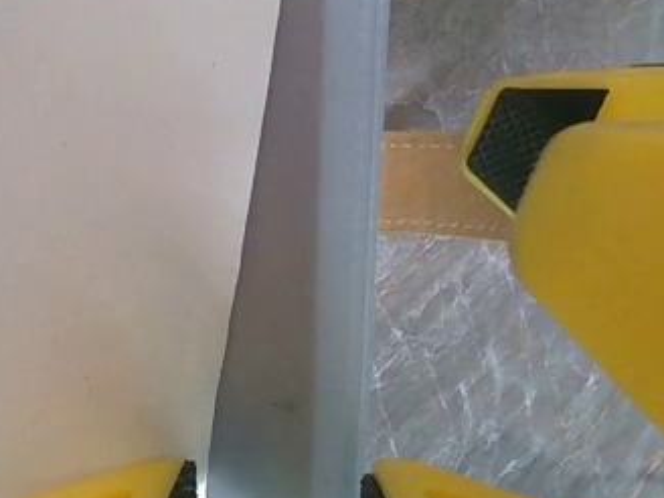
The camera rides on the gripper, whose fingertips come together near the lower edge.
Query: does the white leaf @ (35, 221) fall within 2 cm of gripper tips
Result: no
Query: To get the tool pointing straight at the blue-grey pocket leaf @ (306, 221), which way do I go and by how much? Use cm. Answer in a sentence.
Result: Go 0.3 cm right and 2.9 cm up.
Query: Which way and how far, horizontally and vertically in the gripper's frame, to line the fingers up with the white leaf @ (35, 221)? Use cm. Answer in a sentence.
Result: It's 2.7 cm left and 3.1 cm up.
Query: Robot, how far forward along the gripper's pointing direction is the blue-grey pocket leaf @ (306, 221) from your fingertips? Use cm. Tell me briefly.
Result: 1.3 cm more.
